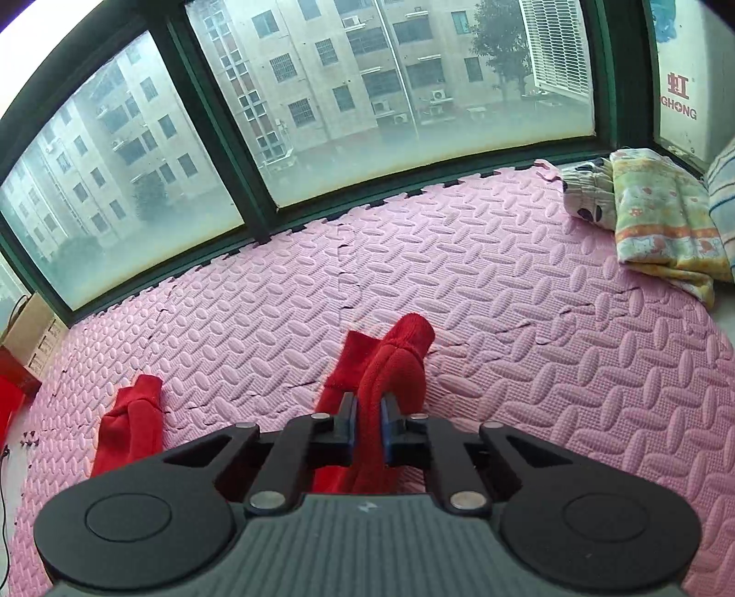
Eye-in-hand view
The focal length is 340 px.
1. Which is closer to where the photo was taken from, the surface at x=550, y=380 or the pink foam mat at x=506, y=322?
The surface at x=550, y=380
2. Is it the surface at x=508, y=466 or the surface at x=346, y=33 that's farther from the camera?
The surface at x=346, y=33
3. Determine whether the surface at x=375, y=73 is located at a distance greater than 30 inches from the camera. (Y/N)
N
